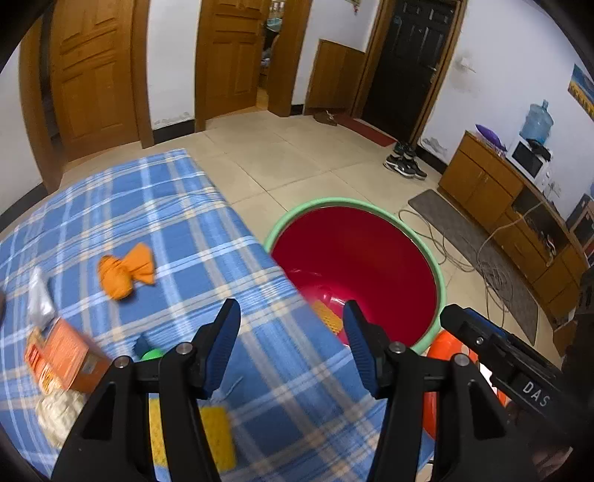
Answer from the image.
Operator: Judge whether the spot at [379, 322] lies more than 9.4 inches away from the camera.
Robot: yep
Operator: Judge whether the spot at [149, 198] lies more than 6.4 inches away from the camera.
Robot: yep
Operator: Judge whether the spot at [167, 125] lies more than 30 inches away from the camera.
Robot: yep
Operator: Judge whether the spot at [343, 394] lies more than 11 inches away from the camera.
Robot: nope
Operator: Judge whether the spot at [438, 81] lies more than 30 inches away from the camera.
Robot: yep
Operator: Judge whether the spot at [143, 181] lies more than 5 inches away from the camera.
Robot: yep
Operator: How far is the spot at [408, 409] from me, looking through this camera, in inches?
Robot: 1.8 inches
Operator: Kindly provide the distance between the spot at [438, 81] and the spot at [408, 409]. (Unit: inches)
Robot: 100.8 inches
